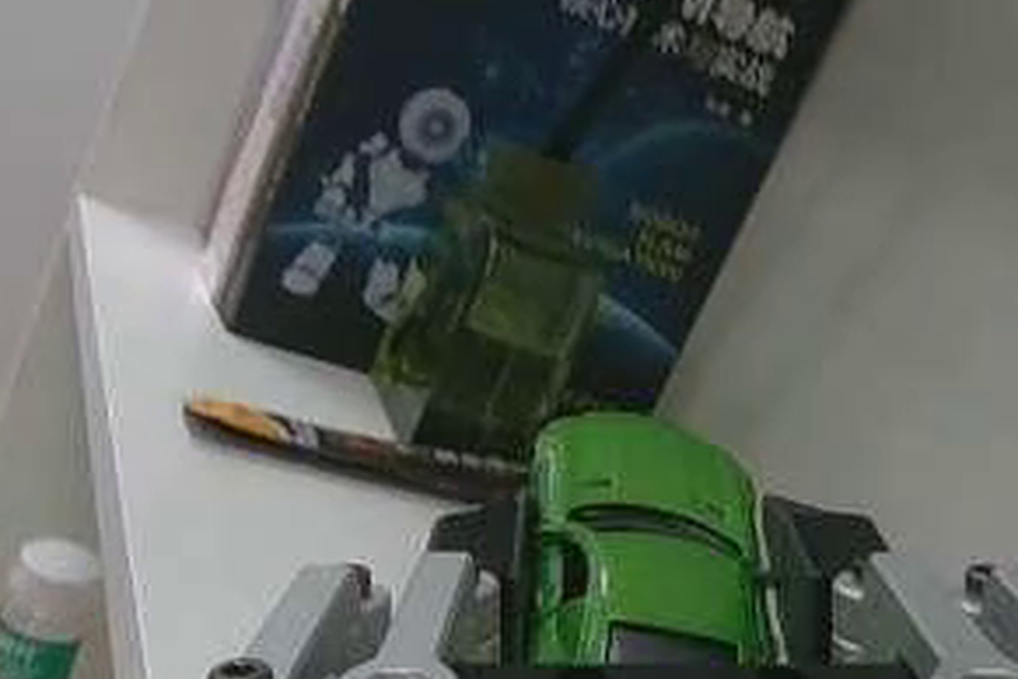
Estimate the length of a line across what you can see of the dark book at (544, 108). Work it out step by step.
Physical span ≈ 18.5 cm
Endpoints: (343, 18), (751, 202)
Span in pixels = √((751 − 343)² + (202 − 18)²) = 448 px
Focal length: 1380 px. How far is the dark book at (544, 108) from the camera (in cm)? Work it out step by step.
Depth = focal length × physical span ÷ span in pixels = 1380 × 18.5 ÷ 448 = 57.0 cm
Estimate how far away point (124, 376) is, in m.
0.47
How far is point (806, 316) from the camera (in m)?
0.53
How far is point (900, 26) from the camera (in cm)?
53.2
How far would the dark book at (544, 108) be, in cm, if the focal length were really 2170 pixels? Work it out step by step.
Depth = focal length × physical span ÷ span in pixels = 2170 × 18.5 ÷ 448 = 89.6 cm
